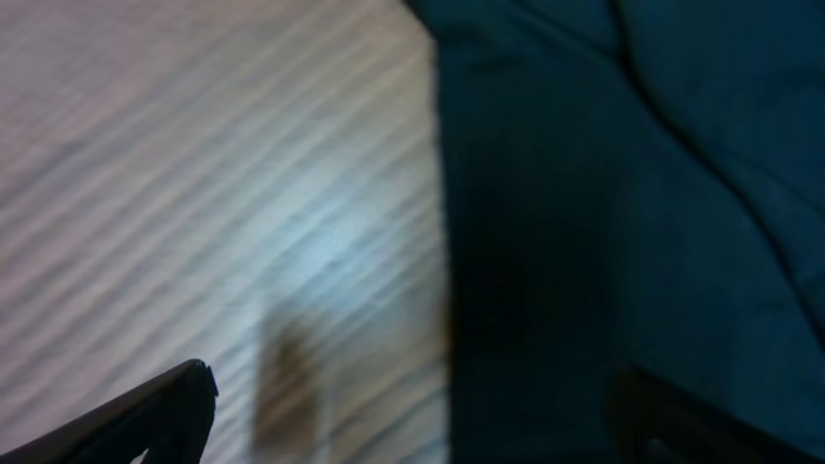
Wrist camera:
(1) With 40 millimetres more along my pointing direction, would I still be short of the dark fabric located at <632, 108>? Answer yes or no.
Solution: yes
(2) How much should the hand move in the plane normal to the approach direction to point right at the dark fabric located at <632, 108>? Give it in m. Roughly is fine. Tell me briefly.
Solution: Go 0.07 metres to the right and 0.05 metres up.
